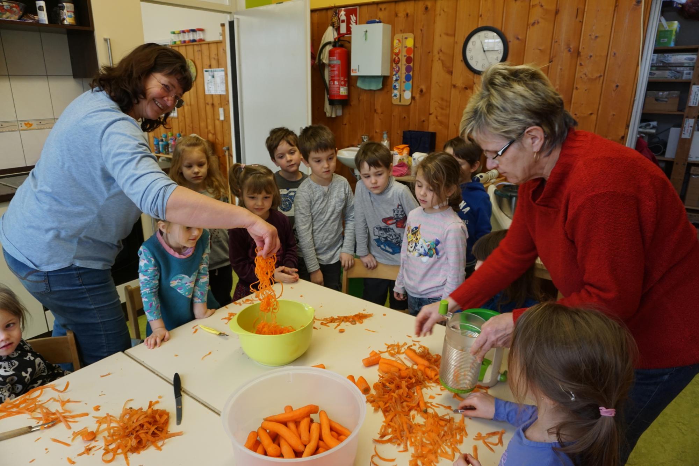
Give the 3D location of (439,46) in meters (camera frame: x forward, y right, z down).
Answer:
(4.08, 0.83, -1.72)

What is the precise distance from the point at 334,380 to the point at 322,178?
1535 mm

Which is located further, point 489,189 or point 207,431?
point 489,189

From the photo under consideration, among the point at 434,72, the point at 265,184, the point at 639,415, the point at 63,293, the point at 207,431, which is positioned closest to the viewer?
the point at 207,431

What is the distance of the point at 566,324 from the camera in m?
0.85

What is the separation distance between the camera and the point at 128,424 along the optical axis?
40.5 inches

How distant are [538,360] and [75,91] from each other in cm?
356

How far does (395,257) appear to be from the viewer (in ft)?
7.86

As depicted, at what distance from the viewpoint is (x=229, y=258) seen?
2.20 metres

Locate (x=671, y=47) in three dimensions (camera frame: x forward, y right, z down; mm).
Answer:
(4633, 3371, -1948)

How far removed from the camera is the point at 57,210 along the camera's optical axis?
1446mm

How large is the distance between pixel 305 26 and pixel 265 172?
232cm

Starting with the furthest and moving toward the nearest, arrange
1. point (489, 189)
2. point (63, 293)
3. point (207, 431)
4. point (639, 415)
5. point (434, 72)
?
1. point (434, 72)
2. point (489, 189)
3. point (63, 293)
4. point (639, 415)
5. point (207, 431)

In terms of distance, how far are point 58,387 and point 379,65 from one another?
387 cm

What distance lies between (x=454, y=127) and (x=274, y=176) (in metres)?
2.27

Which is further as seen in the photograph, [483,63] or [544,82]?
[483,63]

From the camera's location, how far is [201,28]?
5797 mm

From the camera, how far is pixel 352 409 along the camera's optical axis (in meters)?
1.01

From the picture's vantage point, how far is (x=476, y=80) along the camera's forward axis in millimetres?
3918

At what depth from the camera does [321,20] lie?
4.76 metres

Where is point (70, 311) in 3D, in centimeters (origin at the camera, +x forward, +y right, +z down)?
(158, -100, 28)

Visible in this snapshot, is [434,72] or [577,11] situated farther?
[434,72]

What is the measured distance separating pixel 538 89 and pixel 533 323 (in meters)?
0.56
